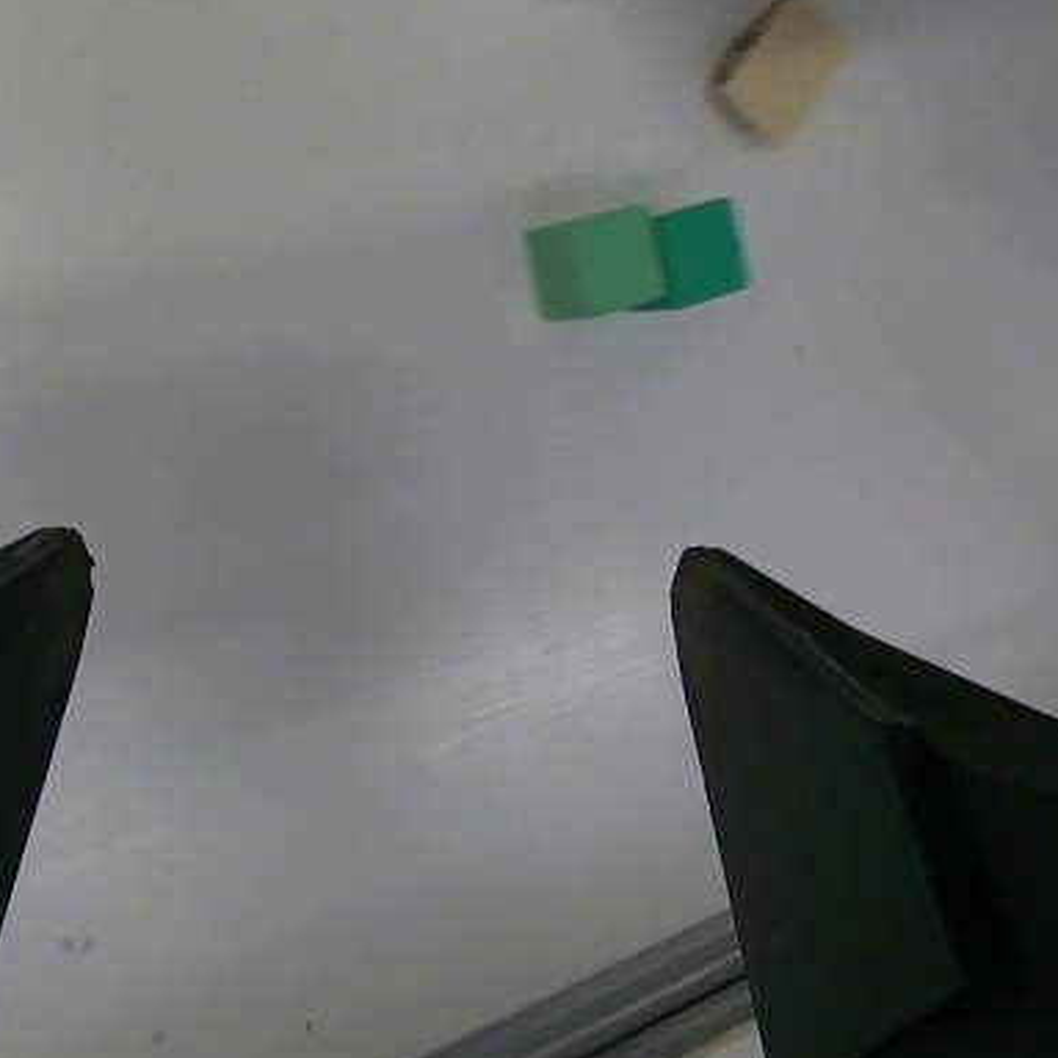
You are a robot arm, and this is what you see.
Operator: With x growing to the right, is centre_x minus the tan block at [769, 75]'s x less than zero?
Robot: yes
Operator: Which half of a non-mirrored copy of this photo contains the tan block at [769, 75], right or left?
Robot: right
